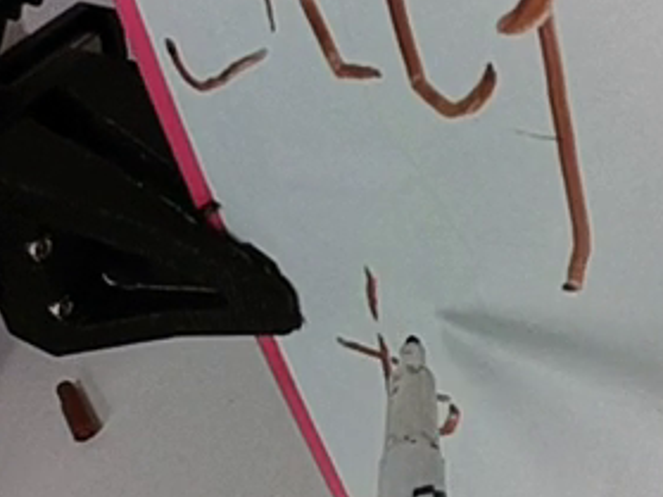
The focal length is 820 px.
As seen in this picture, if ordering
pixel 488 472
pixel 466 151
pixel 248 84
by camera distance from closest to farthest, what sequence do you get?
pixel 466 151 < pixel 248 84 < pixel 488 472

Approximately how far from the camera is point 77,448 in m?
0.423

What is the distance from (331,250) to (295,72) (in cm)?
4.0

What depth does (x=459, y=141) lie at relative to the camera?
124 mm

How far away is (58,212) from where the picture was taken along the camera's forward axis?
0.584ft

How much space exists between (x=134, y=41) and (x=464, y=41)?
3.03 inches

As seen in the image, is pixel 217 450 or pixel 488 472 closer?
pixel 488 472

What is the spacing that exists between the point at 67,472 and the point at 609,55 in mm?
392

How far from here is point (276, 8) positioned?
131 millimetres

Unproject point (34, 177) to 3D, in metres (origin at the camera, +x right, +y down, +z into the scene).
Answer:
(-0.067, -0.016, 0.177)

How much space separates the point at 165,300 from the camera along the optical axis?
0.199 m

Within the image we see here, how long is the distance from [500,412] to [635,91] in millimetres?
81

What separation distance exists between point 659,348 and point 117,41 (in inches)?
6.76

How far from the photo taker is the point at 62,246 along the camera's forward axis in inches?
7.62

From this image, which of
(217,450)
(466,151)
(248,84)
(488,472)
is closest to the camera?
(466,151)

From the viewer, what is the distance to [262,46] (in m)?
0.139

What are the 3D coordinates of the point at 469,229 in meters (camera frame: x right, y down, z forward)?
(0.023, -0.003, 0.135)

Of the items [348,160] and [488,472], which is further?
[488,472]

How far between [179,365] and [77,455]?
0.078 metres

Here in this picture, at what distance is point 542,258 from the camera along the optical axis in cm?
12.9

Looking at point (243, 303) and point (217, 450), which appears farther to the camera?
point (217, 450)

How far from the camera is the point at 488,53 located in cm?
11.1

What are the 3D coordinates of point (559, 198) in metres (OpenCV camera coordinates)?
(0.034, -0.008, 0.119)
